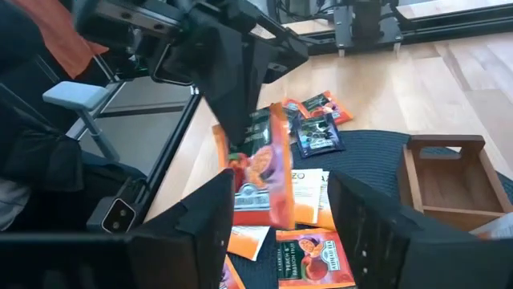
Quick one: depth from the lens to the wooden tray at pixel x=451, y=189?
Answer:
30.0 cm
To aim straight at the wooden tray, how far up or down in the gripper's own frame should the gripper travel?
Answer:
down: 9.8 cm
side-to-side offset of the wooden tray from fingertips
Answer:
right: 21.4 cm
